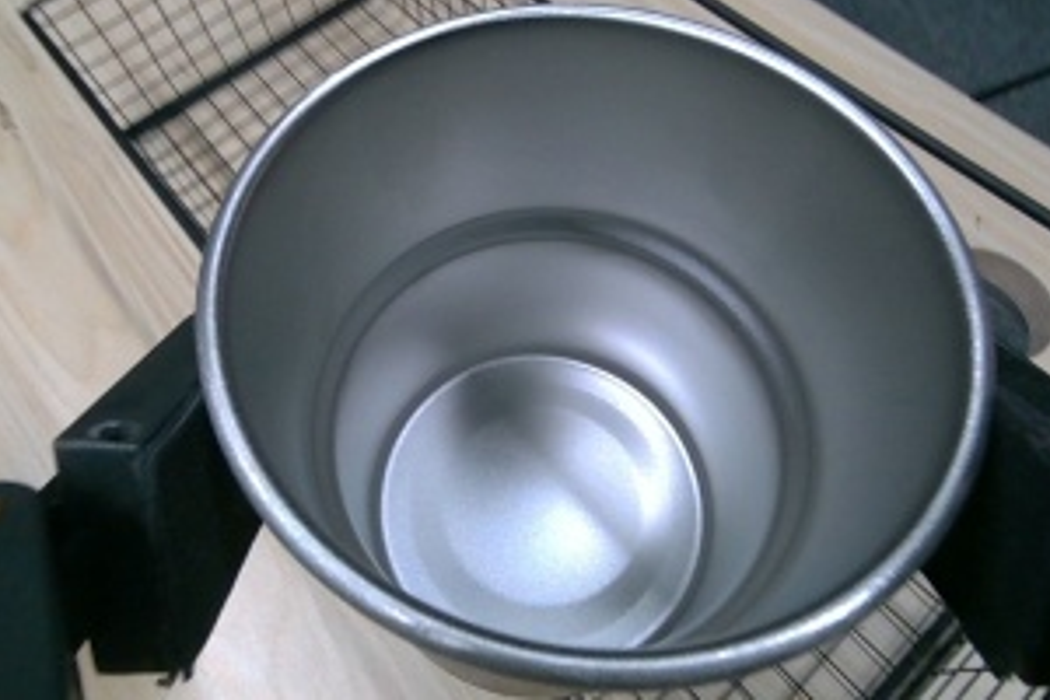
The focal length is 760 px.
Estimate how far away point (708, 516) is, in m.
0.11
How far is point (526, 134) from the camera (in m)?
0.10
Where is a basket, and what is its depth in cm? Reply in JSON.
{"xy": [201, 19], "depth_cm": 38.8}
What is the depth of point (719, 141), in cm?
9.2
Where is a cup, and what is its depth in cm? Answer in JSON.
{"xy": [589, 386], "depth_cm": 12.6}
